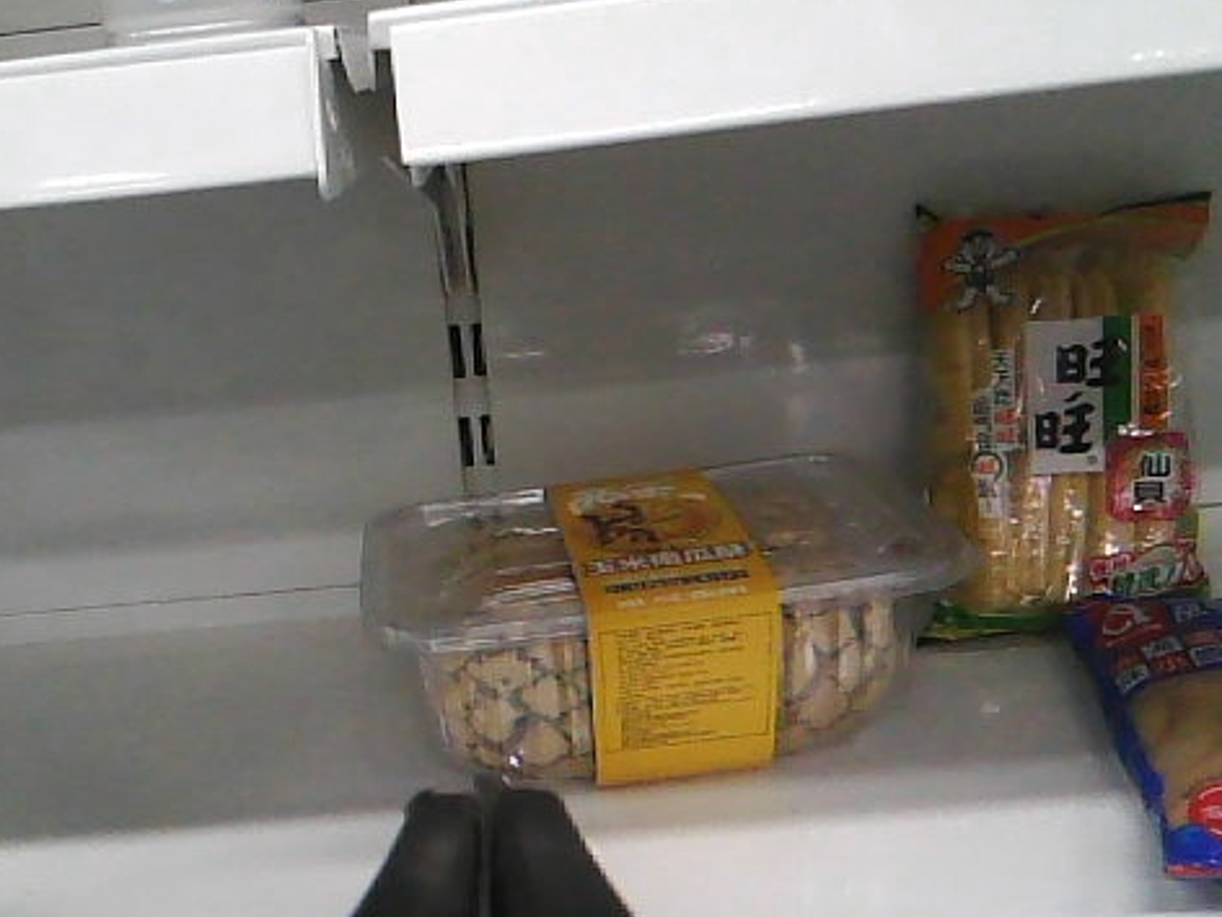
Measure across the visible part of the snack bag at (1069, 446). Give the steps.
Actual size ≈ 17.7 cm
Endpoints: (1062, 212), (1074, 598)
Size in pixels = √((1074 − 1062)² + (598 − 212)²) = 386 px
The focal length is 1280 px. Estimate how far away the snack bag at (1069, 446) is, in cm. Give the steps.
Depth = focal length × actual size ÷ size in pixels = 1280 × 17.7 ÷ 386 = 58.7 cm
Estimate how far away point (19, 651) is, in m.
0.73
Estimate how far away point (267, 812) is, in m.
0.55
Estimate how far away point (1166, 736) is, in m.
0.47
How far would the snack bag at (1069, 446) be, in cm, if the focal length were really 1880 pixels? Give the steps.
Depth = focal length × actual size ÷ size in pixels = 1880 × 17.7 ÷ 386 = 86.2 cm
